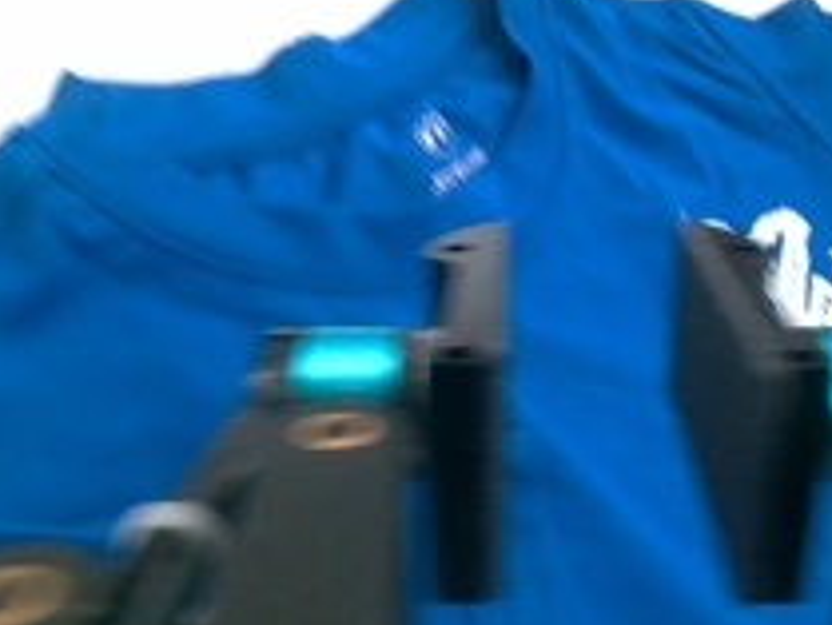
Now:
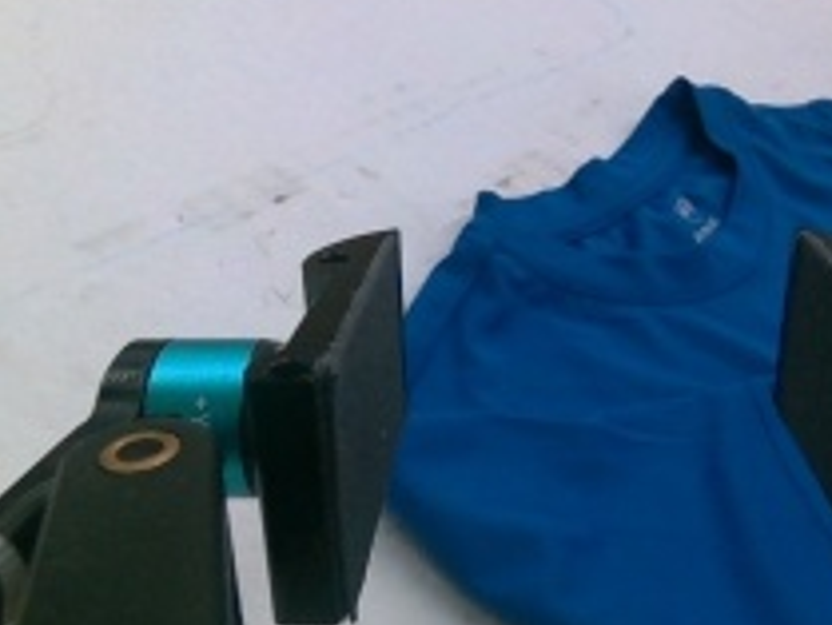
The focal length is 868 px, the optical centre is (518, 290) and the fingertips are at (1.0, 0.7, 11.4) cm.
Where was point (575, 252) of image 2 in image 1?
[222, 191]
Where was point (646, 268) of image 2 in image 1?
[336, 229]
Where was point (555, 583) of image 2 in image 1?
out of view
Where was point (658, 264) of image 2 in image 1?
[358, 223]
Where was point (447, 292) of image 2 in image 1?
out of view
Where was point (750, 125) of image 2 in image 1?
[569, 15]
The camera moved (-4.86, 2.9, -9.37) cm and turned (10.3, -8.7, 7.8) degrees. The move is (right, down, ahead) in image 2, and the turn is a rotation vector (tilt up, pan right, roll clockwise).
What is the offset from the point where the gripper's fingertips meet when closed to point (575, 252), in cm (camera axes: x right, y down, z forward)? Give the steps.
Match in image 1: (222, 191)
Lens distortion: small
Without the rotation = (222, 191) rotated by (-10.3, 8.7, -7.8) degrees = (363, 379)
Disparity in x = 363 - 575 = -212 px
Pixels from centre = 363 - 518 = -155 px
Depth = (focal length · move right - pixels from centre · move ahead) / disparity = (868 · (-4.86) - (-155) · (-9.37)) / (-212) = (-4218.48 - 1452.35) / (-212) = -5670.83 / (-212) = 26.7 cm
Right of the camera = (x - centre x) · depth / focal length = (575 - 518) · 26.7 / 868 = 1.8 cm
Down from the camera = (y - centre y) · depth / focal length = (252 - 290) · 26.7 / 868 = -1.2 cm
Offset = (right, down, depth) - fingertips = (1.8, -1.2, 26.7) - (1.0, 0.7, 11.4) = (0.8, -1.9, 15.3) cm
Between the fingers? no
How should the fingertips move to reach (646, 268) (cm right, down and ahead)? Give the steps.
Match in image 1: (336, 229)
Lens distortion: small
Without the rotation = (336, 229) rotated by (-10.3, 8.7, -7.8) degrees = (474, 401)
Disparity in x = 474 - 646 = -172 px
Pixels from centre = 474 - 518 = -44 px
Depth = (focal length · move right - pixels from centre · move ahead) / disparity = (868 · (-4.86) - (-44) · (-9.37)) / (-172) = (-4218.48 - 412.28) / (-172) = -4630.76 / (-172) = 26.9 cm
Right of the camera = (x - centre x) · depth / focal length = (646 - 518) · 26.9 / 868 = 4.0 cm
Down from the camera = (y - centre y) · depth / focal length = (268 - 290) · 26.9 / 868 = -0.7 cm
Offset = (right, down, depth) - fingertips = (4.0, -0.7, 26.9) - (1.0, 0.7, 11.4) = (3.0, -1.4, 15.5) cm
Between the fingers? no
